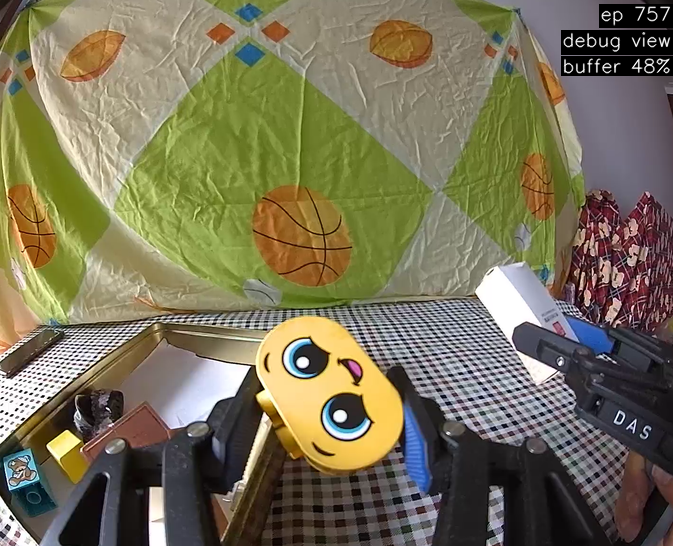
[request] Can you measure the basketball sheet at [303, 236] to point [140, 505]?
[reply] 0.41 m
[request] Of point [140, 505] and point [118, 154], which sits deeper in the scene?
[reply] Point [118, 154]
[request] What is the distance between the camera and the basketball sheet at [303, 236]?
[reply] 0.44 m
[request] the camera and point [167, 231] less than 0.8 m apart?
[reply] Yes
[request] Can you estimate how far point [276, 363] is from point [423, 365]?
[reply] 0.28 m
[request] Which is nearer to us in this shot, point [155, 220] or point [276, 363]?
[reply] Point [276, 363]
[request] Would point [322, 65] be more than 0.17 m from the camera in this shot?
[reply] Yes
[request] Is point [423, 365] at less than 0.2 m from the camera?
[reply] No
